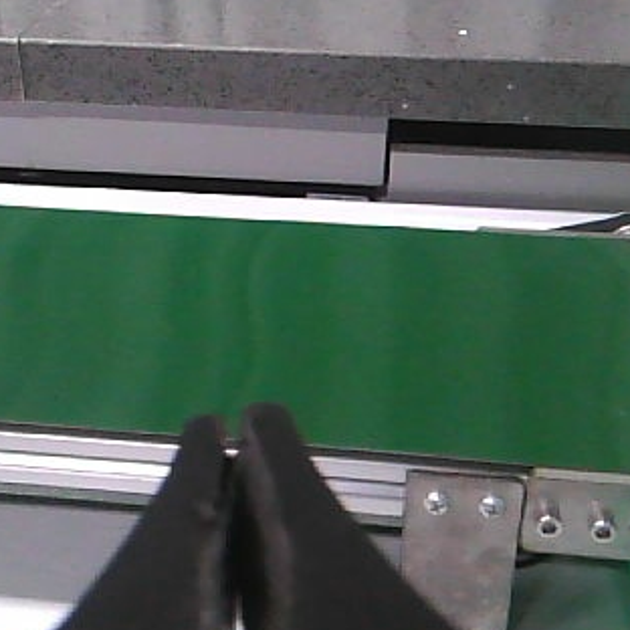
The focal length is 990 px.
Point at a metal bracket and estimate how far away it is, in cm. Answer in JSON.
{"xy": [465, 546], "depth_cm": 29.7}
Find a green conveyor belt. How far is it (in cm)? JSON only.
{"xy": [134, 311], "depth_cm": 36.3}
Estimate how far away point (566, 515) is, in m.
0.285
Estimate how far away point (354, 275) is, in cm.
38.7
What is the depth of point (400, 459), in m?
0.294
